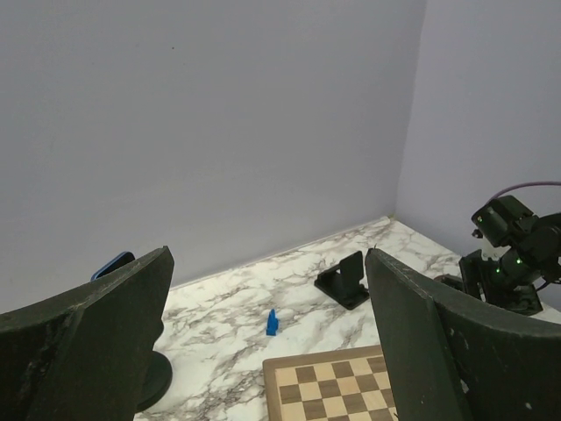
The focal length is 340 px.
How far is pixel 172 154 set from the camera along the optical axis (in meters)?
0.670

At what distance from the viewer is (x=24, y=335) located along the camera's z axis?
0.213ft

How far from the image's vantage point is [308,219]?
36.25 inches

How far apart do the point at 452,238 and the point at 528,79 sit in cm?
42.3

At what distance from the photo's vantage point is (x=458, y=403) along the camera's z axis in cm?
7.4

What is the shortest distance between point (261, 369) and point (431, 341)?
56.4 cm

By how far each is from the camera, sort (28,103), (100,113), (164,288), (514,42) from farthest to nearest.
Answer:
1. (514,42)
2. (100,113)
3. (28,103)
4. (164,288)

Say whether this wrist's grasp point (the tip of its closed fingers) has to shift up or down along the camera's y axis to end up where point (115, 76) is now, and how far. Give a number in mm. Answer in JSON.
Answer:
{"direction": "up", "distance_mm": 250}

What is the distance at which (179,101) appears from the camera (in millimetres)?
636

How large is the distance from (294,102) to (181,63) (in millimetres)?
255

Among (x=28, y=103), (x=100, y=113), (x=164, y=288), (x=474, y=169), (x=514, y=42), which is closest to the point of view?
(x=164, y=288)

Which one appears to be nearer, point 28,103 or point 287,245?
point 28,103

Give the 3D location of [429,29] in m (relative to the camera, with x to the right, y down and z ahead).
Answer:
(0.363, -0.460, 0.843)

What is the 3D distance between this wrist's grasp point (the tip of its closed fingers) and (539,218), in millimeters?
483

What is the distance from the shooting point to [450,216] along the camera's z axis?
0.930 meters

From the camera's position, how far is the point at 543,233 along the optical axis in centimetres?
45.2

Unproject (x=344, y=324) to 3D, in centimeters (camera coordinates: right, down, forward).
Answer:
(12.2, 21.9, 68.0)

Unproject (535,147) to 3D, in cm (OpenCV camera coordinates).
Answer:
(52.7, -14.0, 70.9)

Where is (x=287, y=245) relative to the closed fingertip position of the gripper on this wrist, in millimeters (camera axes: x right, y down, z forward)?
(18, 62, 771)

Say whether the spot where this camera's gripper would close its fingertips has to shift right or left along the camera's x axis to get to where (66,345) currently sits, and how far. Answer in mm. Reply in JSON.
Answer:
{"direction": "left", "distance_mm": 43}

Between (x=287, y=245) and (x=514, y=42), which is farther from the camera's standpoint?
(x=287, y=245)

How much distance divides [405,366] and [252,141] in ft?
2.238

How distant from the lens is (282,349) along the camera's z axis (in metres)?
0.629

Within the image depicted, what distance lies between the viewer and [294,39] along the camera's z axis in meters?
0.698

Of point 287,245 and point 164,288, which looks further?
point 287,245

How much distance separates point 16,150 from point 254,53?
447mm

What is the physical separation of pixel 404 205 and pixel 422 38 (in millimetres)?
465
